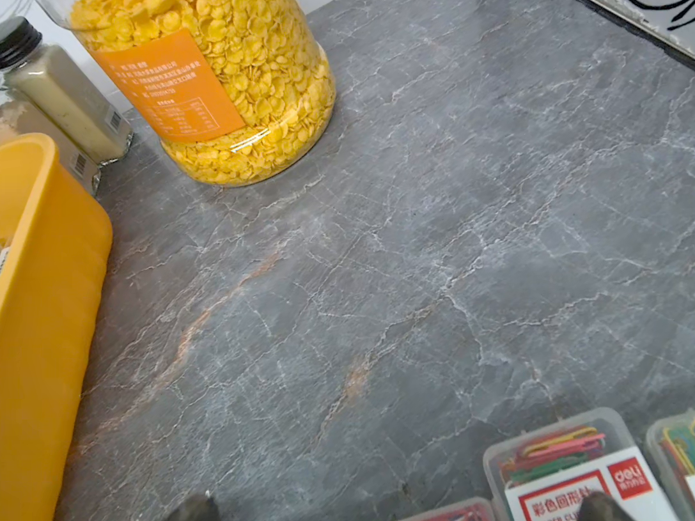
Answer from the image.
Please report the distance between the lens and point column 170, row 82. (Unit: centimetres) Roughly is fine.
26
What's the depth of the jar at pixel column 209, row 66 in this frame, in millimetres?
256
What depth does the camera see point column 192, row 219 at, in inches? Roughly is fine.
13
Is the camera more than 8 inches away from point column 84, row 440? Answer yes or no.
Yes.
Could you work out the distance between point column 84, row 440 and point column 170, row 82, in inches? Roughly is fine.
8
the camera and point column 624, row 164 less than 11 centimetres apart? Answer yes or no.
No.
